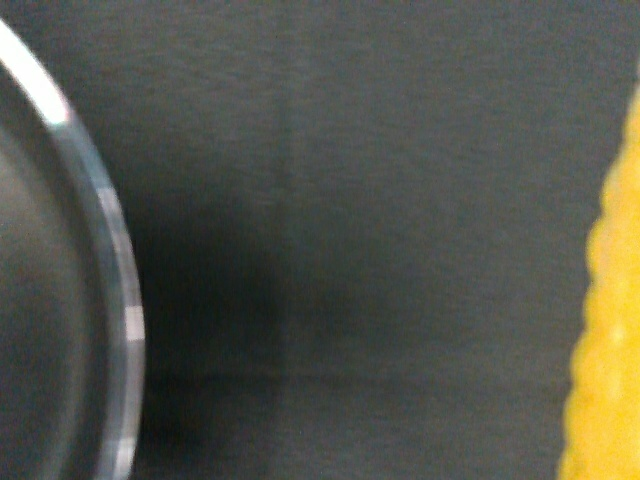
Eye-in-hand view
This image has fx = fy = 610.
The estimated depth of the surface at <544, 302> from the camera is 186 mm.
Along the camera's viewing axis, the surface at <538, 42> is 186 mm out.
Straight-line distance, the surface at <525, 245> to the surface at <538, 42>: 62 mm.
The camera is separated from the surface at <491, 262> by 187 mm.
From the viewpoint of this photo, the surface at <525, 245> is 186 mm away.
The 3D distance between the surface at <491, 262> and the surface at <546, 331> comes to 27 mm.
